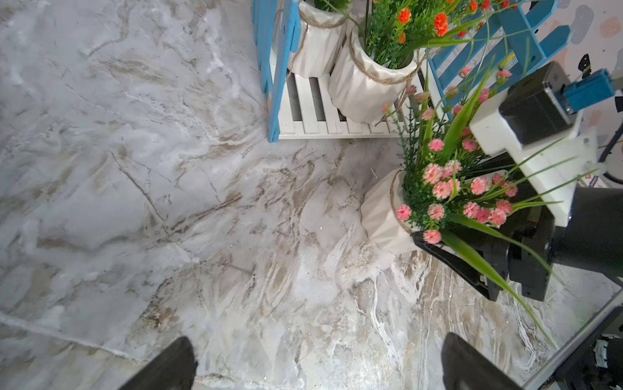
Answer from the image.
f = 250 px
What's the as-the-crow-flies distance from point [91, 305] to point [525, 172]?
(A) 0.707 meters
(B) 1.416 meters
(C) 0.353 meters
C
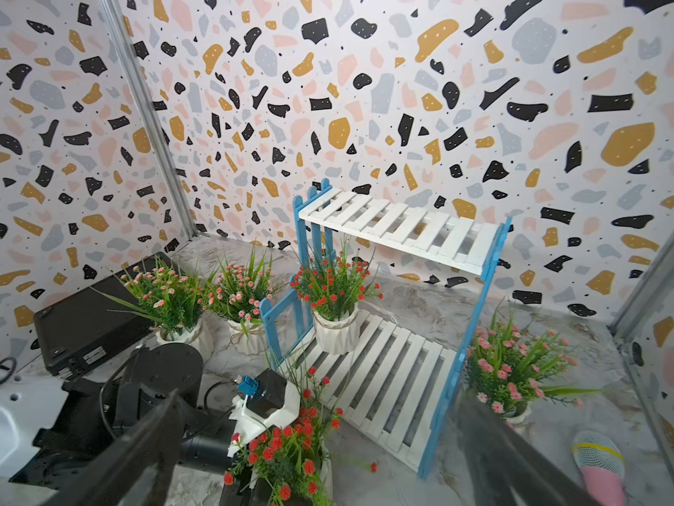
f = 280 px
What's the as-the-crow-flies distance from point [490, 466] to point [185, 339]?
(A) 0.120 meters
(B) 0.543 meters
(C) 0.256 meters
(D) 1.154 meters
B
